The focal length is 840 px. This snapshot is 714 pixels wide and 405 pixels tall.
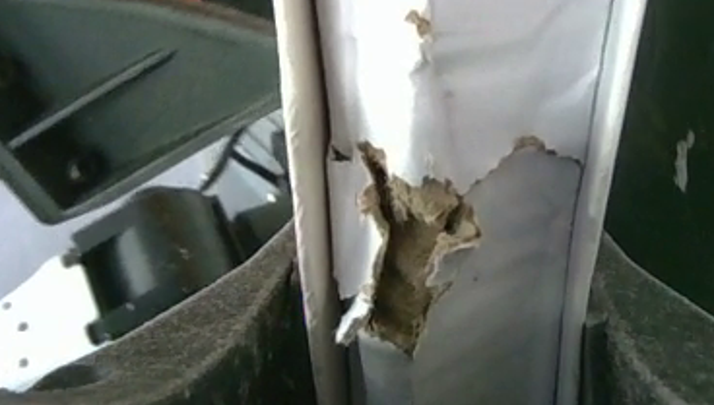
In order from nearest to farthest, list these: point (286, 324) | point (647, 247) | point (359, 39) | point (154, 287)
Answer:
point (359, 39) < point (286, 324) < point (647, 247) < point (154, 287)

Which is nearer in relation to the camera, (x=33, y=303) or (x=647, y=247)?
(x=647, y=247)

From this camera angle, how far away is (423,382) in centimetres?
9.0

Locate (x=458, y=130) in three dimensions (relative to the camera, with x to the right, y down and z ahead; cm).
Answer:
(0.9, -0.6, 7.4)

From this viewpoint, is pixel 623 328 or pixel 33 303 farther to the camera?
pixel 33 303

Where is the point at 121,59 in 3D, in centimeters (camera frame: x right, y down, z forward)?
(-5.5, -3.4, 20.5)

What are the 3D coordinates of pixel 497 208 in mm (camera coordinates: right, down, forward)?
(14, 1, 80)

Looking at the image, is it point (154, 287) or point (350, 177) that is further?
point (154, 287)

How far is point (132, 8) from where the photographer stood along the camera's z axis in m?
0.19

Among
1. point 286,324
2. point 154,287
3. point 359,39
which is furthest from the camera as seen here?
point 154,287

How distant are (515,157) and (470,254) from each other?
0.01m

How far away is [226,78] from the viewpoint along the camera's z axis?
0.661 ft

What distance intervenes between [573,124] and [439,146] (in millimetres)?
13

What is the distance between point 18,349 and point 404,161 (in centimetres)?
42.8

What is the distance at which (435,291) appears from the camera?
0.274ft

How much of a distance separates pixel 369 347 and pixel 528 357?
1.8 centimetres

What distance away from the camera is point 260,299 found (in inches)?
3.84

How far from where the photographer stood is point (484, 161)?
0.08m

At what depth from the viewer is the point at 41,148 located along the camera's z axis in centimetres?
21.9

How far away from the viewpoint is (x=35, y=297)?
471 millimetres

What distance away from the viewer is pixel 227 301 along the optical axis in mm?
99

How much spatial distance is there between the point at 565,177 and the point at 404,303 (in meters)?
0.02
